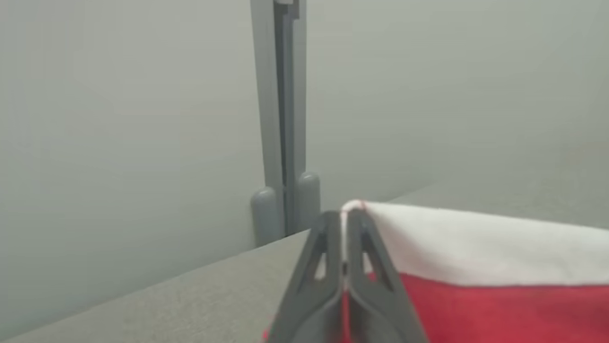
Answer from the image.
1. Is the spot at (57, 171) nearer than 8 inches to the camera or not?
No
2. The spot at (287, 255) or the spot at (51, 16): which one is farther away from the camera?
spot at (51, 16)
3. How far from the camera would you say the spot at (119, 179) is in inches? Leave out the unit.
21.3
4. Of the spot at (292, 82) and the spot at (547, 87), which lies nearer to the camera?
spot at (292, 82)
